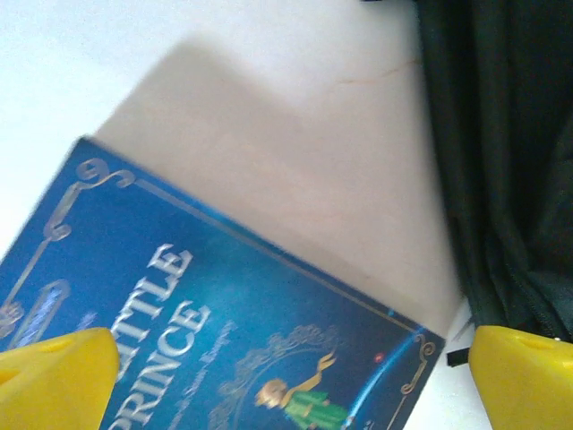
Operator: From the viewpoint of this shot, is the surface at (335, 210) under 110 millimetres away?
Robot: No.
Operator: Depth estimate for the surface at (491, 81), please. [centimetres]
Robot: It's 17.1 centimetres away.
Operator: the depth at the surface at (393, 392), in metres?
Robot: Roughly 0.192 metres.
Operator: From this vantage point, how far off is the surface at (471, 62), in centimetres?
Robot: Looks like 18.2 centimetres.
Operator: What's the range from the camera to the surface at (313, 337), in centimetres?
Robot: Its depth is about 17.0 centimetres.
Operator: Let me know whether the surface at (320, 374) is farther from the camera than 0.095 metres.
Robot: Yes.
